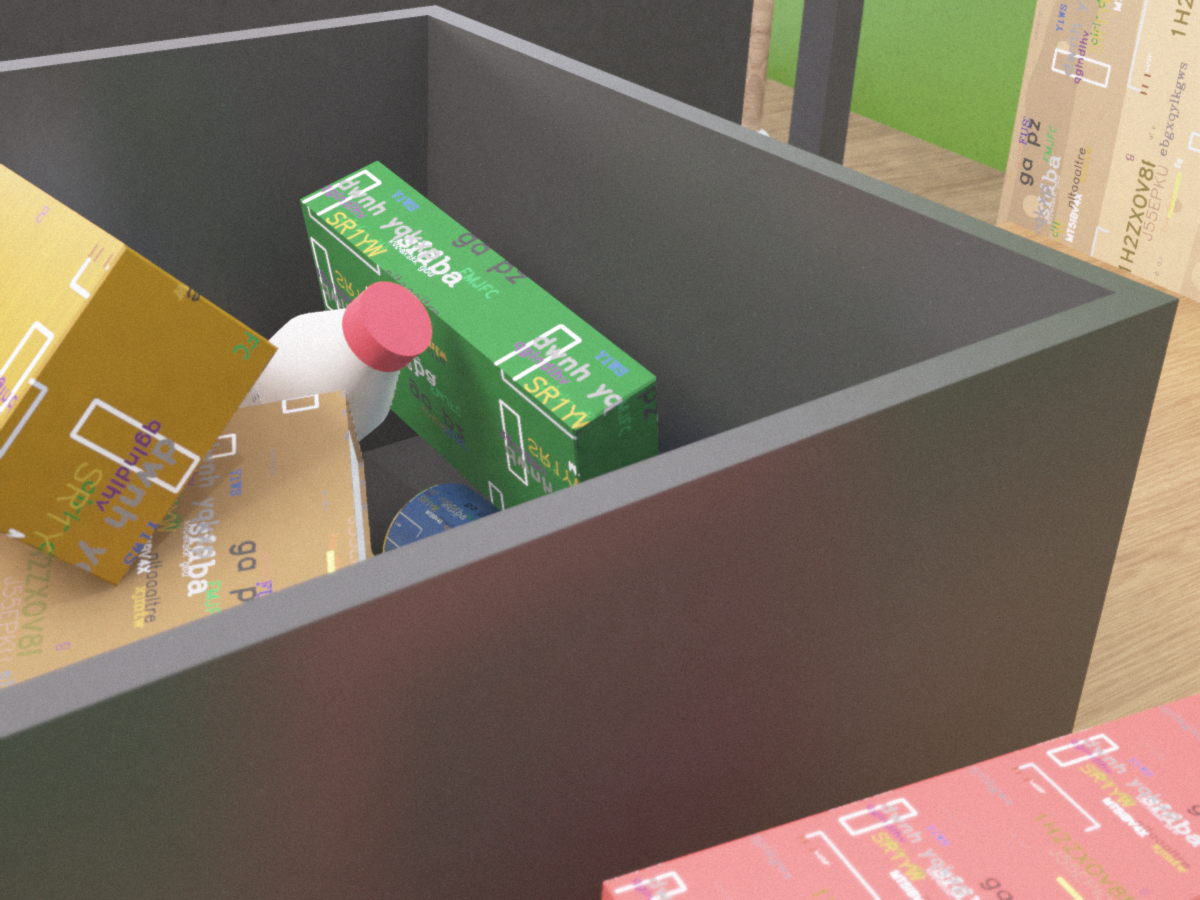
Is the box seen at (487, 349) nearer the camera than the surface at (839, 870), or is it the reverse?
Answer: the surface at (839, 870)
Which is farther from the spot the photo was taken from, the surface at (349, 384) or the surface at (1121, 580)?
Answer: the surface at (1121, 580)
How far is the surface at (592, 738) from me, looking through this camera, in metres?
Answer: 0.385 meters
